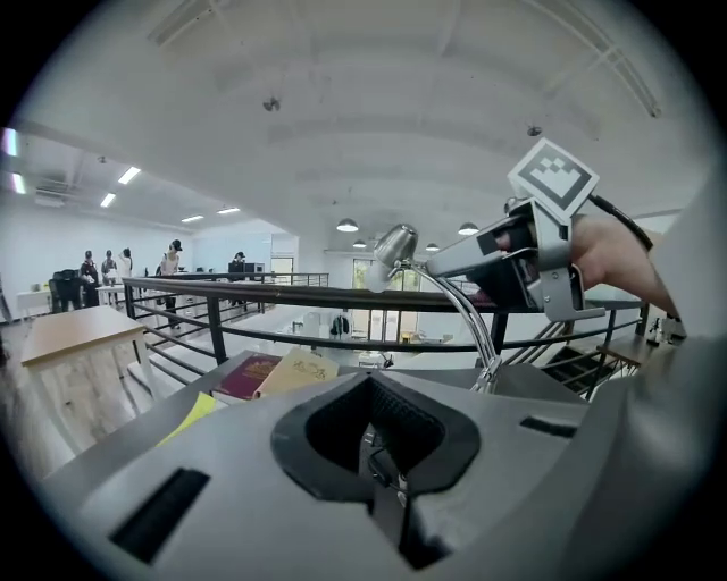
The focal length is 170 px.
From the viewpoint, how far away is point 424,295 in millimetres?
678

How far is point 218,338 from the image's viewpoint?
0.740 m

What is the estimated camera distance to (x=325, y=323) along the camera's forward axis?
8329 mm

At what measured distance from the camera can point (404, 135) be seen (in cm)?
254.2

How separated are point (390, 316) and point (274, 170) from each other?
7586 mm

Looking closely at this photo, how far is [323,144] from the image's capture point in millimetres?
2845

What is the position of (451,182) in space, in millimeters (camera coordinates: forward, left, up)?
(3750, -2241, 2798)

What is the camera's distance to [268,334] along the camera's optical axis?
2.486 ft

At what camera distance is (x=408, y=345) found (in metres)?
0.710

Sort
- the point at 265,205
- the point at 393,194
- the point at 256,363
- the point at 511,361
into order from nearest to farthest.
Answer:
the point at 256,363 < the point at 511,361 < the point at 265,205 < the point at 393,194

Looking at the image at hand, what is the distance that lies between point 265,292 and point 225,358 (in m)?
0.507

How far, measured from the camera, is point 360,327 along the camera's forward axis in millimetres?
8745

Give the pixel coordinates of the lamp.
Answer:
(394, 245)

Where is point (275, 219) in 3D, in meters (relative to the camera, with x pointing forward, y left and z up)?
(3.763, 2.192, 1.725)

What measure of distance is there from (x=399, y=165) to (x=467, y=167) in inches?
62.68

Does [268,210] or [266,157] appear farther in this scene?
[268,210]

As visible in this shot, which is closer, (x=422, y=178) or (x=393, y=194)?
(x=422, y=178)

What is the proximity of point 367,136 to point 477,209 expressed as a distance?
13.933ft
